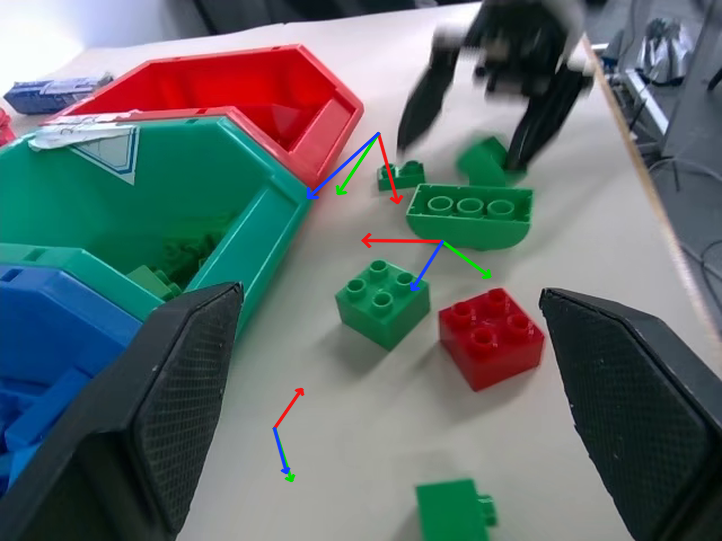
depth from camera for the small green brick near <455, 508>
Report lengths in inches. It's about 5.4 in away.
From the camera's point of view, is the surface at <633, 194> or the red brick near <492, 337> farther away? The surface at <633, 194>, I'd say.
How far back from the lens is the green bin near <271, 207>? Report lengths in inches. The depth is 9.2 in.
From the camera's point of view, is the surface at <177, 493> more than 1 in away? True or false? true
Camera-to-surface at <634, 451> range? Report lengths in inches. Maybe 2.7 in.
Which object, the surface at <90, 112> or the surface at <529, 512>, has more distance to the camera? The surface at <90, 112> is deeper.
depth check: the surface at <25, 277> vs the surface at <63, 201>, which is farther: The surface at <63, 201> is deeper.
